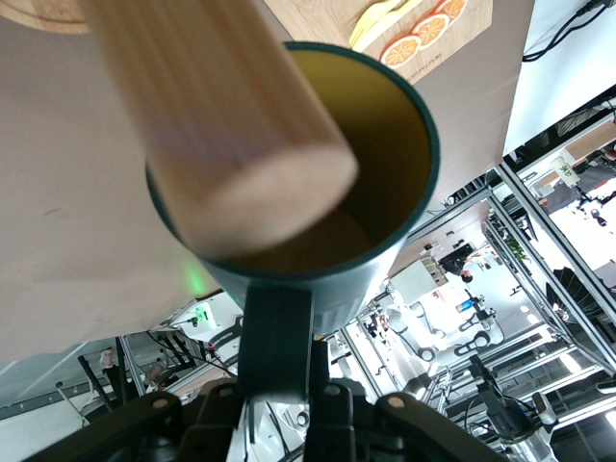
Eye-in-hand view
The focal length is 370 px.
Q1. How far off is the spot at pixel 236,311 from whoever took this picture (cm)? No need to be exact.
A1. approx. 112 centimeters

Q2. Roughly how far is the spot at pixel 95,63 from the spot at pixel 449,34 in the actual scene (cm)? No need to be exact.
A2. approx. 46 centimeters

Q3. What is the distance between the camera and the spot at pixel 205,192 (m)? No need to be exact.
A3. approx. 0.10 meters

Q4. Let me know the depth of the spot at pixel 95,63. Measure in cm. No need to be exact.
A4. approx. 33 centimeters

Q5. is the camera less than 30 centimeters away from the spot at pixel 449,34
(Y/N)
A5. N

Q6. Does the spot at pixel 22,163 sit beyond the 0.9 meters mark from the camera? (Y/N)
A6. N

